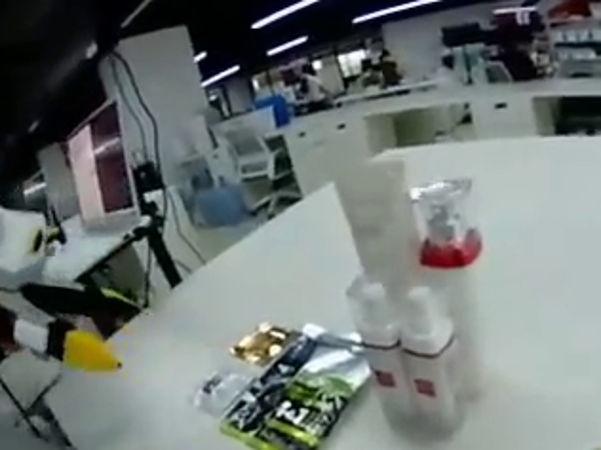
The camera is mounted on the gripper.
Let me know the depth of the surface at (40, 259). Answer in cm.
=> That's 33.4 cm.
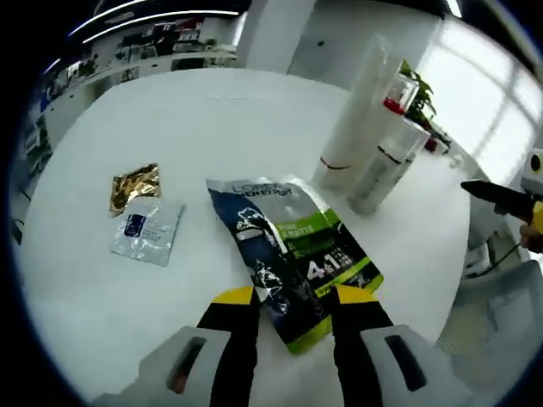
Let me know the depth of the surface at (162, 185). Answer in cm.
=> That's 17.1 cm.
